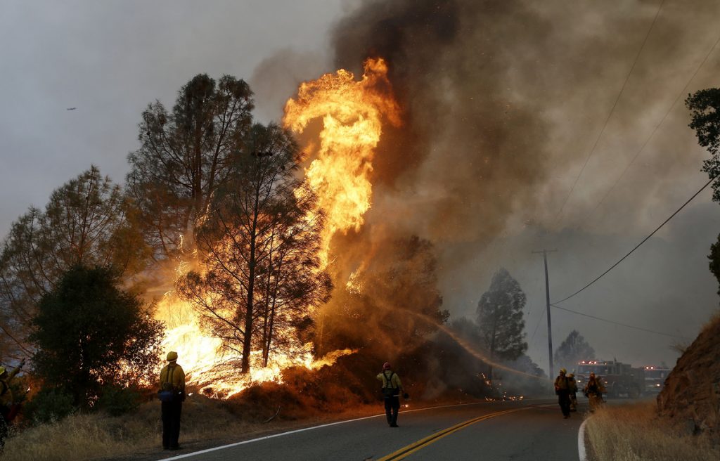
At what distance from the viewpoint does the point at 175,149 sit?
34938 millimetres

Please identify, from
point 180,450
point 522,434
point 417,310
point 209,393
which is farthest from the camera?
point 417,310

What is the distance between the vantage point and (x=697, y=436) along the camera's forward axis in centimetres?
1309

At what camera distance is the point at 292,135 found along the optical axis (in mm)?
24219

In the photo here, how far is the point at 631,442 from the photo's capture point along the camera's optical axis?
11.9 m

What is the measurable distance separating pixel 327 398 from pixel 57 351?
11108 mm

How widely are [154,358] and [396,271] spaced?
728 inches

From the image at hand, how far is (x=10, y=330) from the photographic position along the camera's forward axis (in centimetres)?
3173

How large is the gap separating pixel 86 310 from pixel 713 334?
64.5ft

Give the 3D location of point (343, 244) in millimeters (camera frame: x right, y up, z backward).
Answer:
(-860, -750, -29875)

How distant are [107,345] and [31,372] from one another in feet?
8.13

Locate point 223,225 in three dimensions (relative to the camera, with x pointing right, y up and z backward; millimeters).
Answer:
(-5405, 209, -22812)

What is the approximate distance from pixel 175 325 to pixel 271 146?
1130 cm

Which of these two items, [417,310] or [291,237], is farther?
[417,310]

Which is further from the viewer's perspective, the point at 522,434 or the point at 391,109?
the point at 391,109

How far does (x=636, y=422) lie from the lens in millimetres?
16203

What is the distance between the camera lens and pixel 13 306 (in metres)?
30.9

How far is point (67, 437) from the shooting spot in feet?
38.4

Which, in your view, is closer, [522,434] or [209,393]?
[522,434]

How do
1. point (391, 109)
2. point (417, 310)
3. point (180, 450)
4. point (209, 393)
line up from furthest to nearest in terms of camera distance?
point (417, 310), point (391, 109), point (209, 393), point (180, 450)

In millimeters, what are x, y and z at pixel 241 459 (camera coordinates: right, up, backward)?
(-1978, -3832, -9586)

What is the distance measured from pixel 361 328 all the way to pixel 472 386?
1736 cm

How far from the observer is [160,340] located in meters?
22.0
